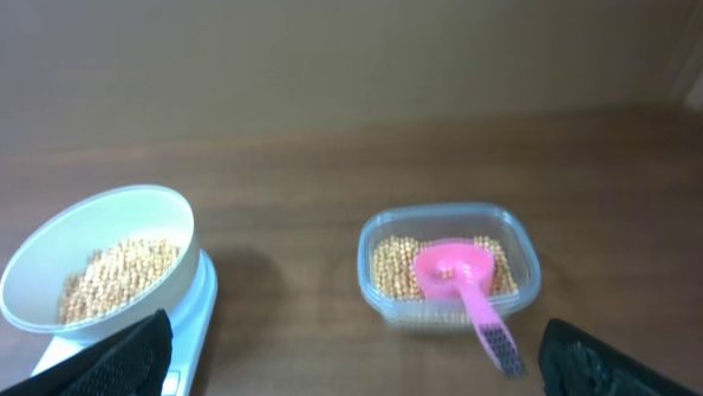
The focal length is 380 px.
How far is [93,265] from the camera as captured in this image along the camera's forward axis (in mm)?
400

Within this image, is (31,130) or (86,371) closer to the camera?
(86,371)

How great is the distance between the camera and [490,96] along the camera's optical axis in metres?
0.631

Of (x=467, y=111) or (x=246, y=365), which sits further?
(x=467, y=111)

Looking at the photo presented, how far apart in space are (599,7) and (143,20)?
653 millimetres

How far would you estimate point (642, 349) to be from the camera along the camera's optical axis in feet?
1.119

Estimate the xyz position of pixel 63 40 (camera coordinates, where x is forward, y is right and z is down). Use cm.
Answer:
(55.9, -42.1, -23.0)

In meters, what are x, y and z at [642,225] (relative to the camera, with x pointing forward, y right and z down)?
(0.446, 0.346, 0.032)

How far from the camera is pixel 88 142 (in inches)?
26.69

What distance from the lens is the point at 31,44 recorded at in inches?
22.11

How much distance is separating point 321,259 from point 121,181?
37.6cm

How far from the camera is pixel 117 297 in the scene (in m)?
0.366

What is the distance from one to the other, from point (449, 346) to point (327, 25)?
0.452 meters

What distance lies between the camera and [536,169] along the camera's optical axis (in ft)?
1.757

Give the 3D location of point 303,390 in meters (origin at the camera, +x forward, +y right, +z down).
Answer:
(0.344, -0.043, 0.173)

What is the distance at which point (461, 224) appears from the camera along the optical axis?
15.61 inches

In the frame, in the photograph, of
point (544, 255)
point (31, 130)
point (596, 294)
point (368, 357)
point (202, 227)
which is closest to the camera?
point (368, 357)

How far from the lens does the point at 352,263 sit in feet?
1.459

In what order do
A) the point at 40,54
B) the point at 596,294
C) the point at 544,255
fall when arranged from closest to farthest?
the point at 596,294
the point at 544,255
the point at 40,54

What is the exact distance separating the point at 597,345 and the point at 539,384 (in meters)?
0.306

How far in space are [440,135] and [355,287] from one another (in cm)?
31.5

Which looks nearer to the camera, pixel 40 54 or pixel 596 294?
pixel 596 294

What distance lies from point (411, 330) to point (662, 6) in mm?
585
